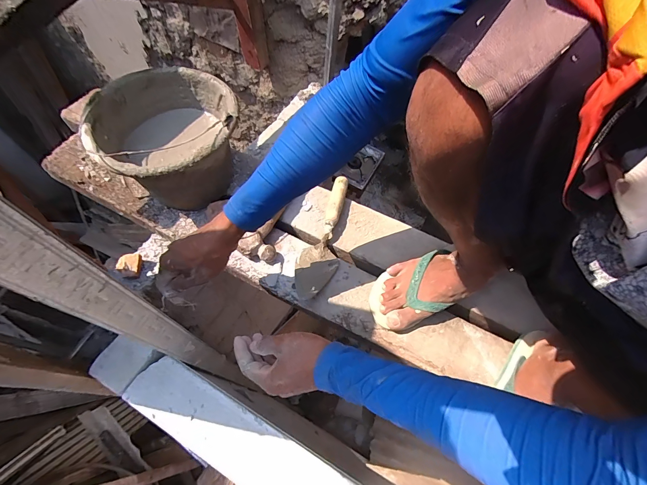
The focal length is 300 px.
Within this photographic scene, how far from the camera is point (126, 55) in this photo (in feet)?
4.33

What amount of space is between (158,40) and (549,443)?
1.51 meters

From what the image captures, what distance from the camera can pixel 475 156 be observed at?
8.63 inches

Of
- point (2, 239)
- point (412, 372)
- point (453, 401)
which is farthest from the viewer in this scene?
point (412, 372)

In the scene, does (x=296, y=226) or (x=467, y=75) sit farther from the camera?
(x=296, y=226)

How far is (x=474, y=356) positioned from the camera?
1.752 feet

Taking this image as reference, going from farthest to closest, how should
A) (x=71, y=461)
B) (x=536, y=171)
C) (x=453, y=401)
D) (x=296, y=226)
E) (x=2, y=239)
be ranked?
(x=71, y=461), (x=296, y=226), (x=453, y=401), (x=536, y=171), (x=2, y=239)

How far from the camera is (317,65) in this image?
89.9 centimetres

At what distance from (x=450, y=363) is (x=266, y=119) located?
41.93 inches

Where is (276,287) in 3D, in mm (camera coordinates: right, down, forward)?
(-89, 84, 566)

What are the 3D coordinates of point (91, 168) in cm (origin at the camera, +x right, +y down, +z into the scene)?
(-48.8, -15.4, 63.5)

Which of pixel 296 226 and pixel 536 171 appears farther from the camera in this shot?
pixel 296 226

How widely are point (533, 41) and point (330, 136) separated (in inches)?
8.65

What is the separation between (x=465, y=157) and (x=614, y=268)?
6.12 inches

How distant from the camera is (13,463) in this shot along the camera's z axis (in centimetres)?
113.9

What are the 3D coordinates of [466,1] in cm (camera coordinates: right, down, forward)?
(10.3, -17.4, 21.9)

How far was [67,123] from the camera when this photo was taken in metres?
0.72

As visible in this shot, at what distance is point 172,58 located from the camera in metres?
1.18

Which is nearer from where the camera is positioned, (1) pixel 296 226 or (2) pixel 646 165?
(2) pixel 646 165

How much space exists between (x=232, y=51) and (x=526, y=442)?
1210mm

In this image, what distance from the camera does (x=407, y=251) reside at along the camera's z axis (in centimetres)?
61.1

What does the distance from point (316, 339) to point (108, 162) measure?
0.39 meters

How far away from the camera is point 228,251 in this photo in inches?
15.93
